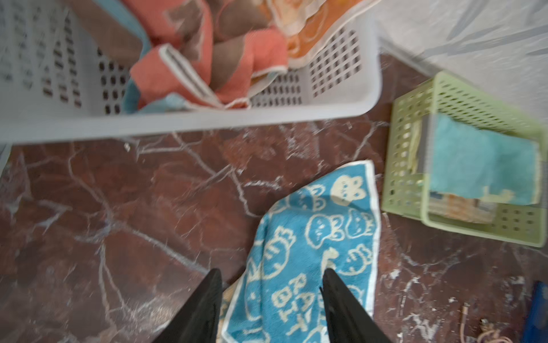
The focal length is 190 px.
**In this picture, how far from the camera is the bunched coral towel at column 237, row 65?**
Depth: 22.2 cm.

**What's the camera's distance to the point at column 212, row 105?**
Looks like 18.8 cm.

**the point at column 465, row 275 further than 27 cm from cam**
yes

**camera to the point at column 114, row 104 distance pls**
About 22.0 cm from the camera.

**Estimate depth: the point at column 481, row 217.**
Approximately 38.8 cm.

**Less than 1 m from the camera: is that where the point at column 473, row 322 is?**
yes

